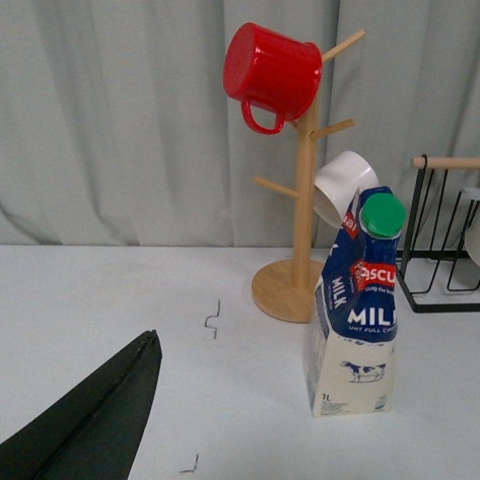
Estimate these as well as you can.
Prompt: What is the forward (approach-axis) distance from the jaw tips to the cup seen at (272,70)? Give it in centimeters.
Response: 29.5

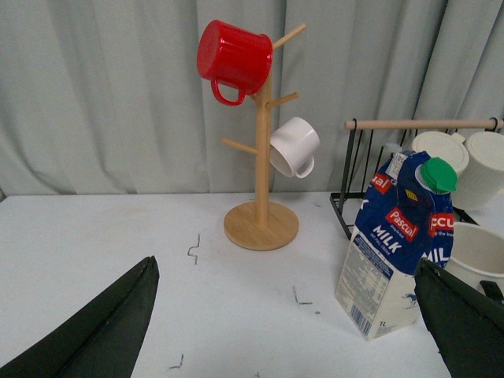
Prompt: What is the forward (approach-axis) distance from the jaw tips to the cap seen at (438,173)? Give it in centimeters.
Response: 16.0

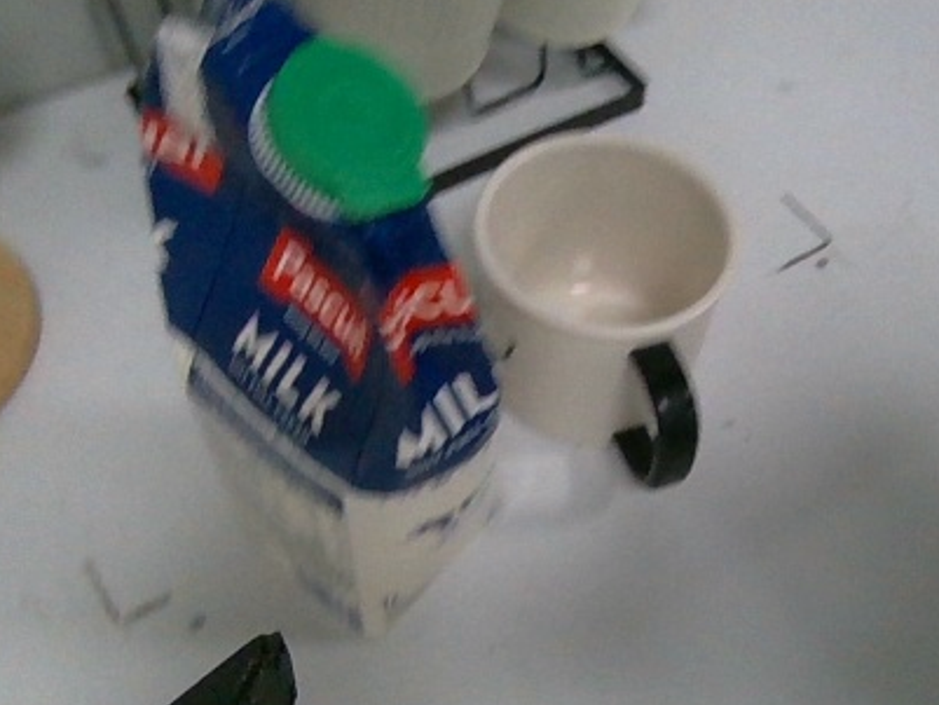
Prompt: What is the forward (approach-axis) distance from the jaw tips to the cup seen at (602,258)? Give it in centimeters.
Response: 29.5

